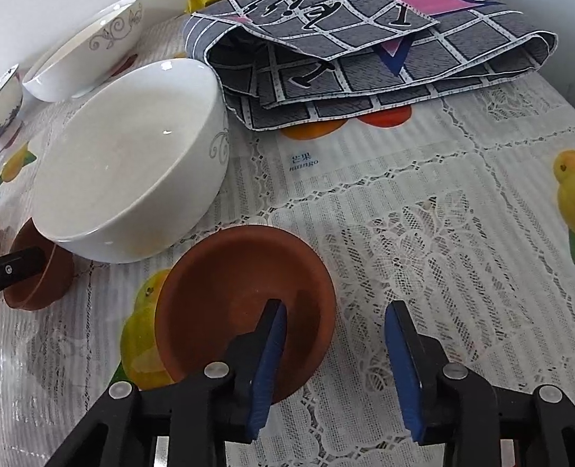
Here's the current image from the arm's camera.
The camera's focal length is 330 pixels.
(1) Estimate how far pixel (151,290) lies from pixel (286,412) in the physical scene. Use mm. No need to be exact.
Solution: 95 mm
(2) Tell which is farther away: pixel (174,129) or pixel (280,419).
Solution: Pixel (174,129)
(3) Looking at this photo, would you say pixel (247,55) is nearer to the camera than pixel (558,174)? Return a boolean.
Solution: False
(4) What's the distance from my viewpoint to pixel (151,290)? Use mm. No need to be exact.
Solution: 164 mm
